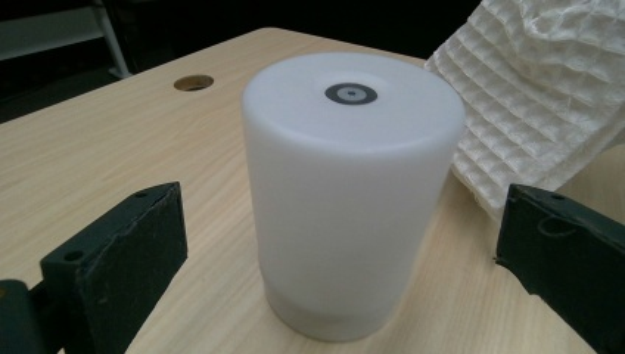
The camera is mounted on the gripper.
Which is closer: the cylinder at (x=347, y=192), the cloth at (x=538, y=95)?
It's the cylinder.

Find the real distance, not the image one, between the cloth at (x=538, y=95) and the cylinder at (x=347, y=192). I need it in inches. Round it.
They're about 5 inches apart.

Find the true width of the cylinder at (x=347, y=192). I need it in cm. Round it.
Just about 8 centimeters.

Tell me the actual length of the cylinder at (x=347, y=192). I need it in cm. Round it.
It measures roughly 14 centimeters.

